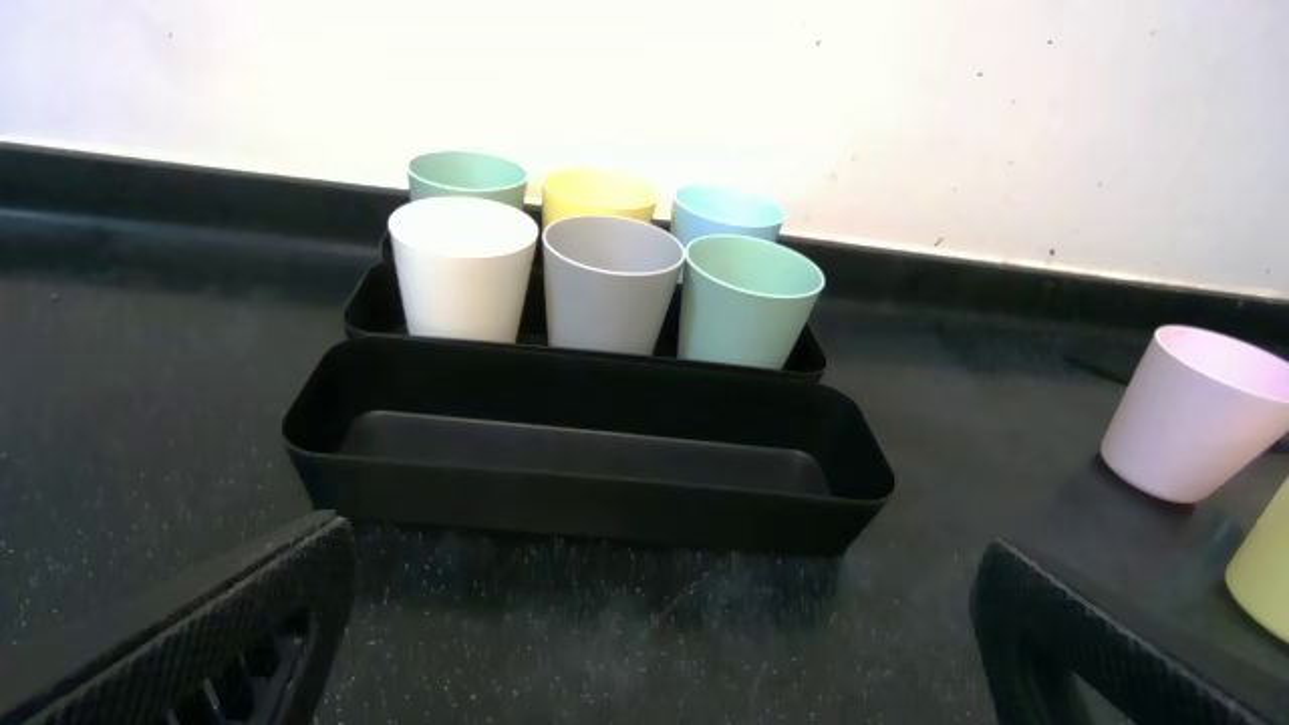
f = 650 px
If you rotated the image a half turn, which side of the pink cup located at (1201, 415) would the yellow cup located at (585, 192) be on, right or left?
right

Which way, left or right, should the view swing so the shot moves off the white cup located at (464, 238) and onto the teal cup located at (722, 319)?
right

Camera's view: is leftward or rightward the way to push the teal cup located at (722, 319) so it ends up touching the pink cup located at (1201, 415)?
rightward

